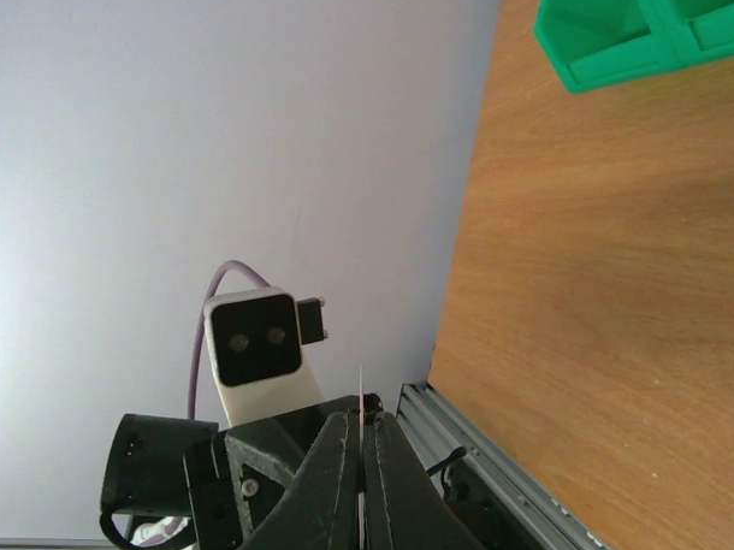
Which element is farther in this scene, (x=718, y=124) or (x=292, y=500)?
(x=718, y=124)

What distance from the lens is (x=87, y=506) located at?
0.67 m

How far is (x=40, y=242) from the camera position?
0.61 meters

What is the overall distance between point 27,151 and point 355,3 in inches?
19.13

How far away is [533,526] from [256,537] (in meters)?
0.43

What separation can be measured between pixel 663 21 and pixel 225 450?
352 millimetres

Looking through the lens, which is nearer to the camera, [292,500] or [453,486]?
[292,500]

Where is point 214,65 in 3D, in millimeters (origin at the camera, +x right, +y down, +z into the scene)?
(-208, -286, 636)

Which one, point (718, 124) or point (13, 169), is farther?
point (13, 169)

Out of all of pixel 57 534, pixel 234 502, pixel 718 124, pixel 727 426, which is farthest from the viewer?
pixel 57 534

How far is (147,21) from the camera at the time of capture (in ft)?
1.99

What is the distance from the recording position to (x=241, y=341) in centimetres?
22.8

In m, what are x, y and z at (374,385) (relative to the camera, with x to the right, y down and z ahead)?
(0.012, 0.176, 0.756)

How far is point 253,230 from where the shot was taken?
67.7cm

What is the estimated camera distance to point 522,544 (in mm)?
411

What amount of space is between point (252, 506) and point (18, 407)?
2.012 feet

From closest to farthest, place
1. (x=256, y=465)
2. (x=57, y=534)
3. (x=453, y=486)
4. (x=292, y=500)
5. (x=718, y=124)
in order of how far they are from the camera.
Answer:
1. (x=292, y=500)
2. (x=256, y=465)
3. (x=718, y=124)
4. (x=453, y=486)
5. (x=57, y=534)

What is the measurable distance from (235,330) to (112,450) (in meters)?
0.11

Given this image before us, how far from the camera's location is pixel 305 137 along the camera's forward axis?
2.224 feet

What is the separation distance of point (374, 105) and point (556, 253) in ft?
1.24

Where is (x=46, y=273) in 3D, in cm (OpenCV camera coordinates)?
(-42.5, -0.2, 61.4)

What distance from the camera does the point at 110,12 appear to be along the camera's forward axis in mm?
592

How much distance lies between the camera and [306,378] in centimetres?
24.5
